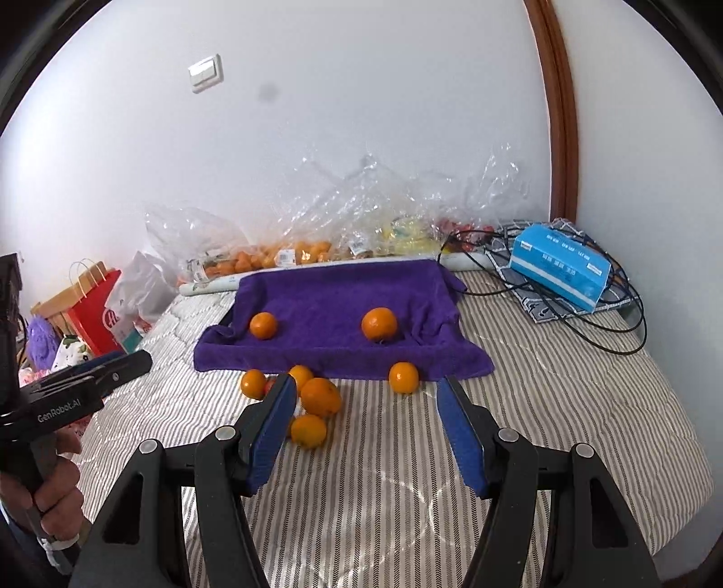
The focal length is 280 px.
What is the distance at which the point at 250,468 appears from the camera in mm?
64

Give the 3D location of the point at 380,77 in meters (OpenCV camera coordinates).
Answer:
(0.028, -0.476, 0.429)

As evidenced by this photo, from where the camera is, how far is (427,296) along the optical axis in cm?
41.0

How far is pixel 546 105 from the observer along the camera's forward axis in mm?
417

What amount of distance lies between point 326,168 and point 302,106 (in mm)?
156

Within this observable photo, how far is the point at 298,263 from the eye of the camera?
0.546 m

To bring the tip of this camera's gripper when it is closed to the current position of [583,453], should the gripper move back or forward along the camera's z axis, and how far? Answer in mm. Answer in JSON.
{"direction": "back", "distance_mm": 71}

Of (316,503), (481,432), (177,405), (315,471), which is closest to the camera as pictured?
(481,432)

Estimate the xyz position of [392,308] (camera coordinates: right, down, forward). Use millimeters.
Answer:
(37, 1, 403)

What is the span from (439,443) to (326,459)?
4.23 inches

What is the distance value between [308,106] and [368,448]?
618 millimetres

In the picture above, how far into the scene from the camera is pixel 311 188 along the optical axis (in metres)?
0.518

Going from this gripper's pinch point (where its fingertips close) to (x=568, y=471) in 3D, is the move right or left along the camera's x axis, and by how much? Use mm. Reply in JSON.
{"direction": "right", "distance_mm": 59}

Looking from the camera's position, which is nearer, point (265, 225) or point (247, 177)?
point (247, 177)

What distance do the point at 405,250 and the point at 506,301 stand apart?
18.8 cm

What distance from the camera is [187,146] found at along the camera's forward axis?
1.639 feet

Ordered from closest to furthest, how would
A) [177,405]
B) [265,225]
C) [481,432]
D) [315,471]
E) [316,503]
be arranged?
[481,432] < [316,503] < [315,471] < [177,405] < [265,225]

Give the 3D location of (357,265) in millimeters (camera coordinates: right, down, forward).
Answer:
(-17, -72, 468)

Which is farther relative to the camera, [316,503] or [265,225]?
[265,225]

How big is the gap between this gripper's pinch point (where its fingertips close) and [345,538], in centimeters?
15.5

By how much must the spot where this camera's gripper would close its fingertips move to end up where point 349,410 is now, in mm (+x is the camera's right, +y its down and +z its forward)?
(-20, 71, 150)

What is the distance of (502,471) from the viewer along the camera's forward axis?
0.203ft

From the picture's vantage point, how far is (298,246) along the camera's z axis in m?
0.563

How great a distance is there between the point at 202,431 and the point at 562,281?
0.514 meters

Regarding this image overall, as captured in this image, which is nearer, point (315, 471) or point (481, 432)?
point (481, 432)

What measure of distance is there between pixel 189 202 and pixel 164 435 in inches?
23.05

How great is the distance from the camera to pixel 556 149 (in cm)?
46.1
